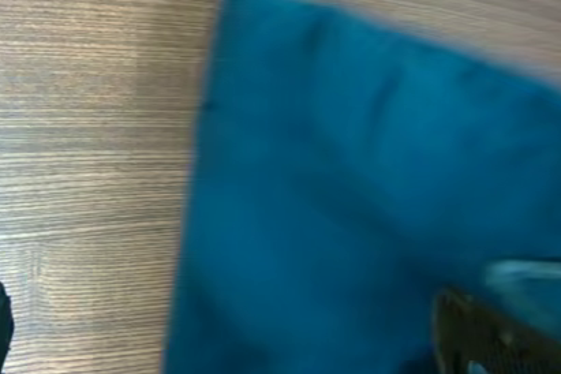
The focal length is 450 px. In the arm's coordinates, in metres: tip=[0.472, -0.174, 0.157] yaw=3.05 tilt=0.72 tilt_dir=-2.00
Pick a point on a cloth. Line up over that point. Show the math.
Cloth: at (397, 165)
Going straight down, the gripper lands at: (140, 266)
Error right in the picture ≈ 0.172 m
Error up in the picture ≈ 0.066 m
Picture right, in the arm's axes = (cos(yaw), sin(yaw)) = (cos(3.05), sin(3.05)) = (-0.996, 0.091)
Picture up, in the arm's axes = (-sin(yaw), cos(yaw)) = (-0.091, -0.996)
Move = error right · picture right + error up · picture up = 0.172 · (-0.996, 0.091) + 0.066 · (-0.091, -0.996) = (-0.177, -0.050) m
Goal = tip + move = (0.472, -0.174) + (-0.177, -0.050) = (0.295, -0.224) m
Length of the move = √((-0.177)² + (-0.050)²) = 0.184 m
Lined up already (within 0.02 m)? 0.184 ≥ 0.02, so no
